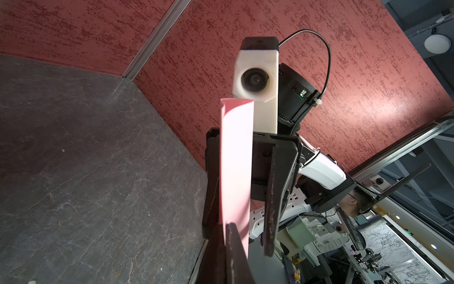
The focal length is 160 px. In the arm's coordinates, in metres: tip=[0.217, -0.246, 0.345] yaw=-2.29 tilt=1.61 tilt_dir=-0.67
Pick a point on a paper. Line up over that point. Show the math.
Paper: at (235, 157)
Going straight down, the gripper lands at: (225, 230)
Error right in the picture ≈ -0.028 m (as if seen from straight overhead; perspective puts the point's pixel right of the landing spot)
Error up in the picture ≈ 0.006 m
Picture right, in the arm's axes = (cos(yaw), sin(yaw)) = (cos(-2.29), sin(-2.29)) = (-0.659, -0.752)
Picture up, in the arm's axes = (-sin(yaw), cos(yaw)) = (0.752, -0.659)
Move = error right × picture right + error up × picture up = -0.028 × (-0.659, -0.752) + 0.006 × (0.752, -0.659) = (0.023, 0.017) m
Target = tip + move = (0.217, -0.246) + (0.023, 0.017) = (0.240, -0.229) m
Length of the move = √(0.023² + 0.017²) = 0.029 m
Lined up already (within 0.02 m)? 0.029 ≥ 0.02, so no
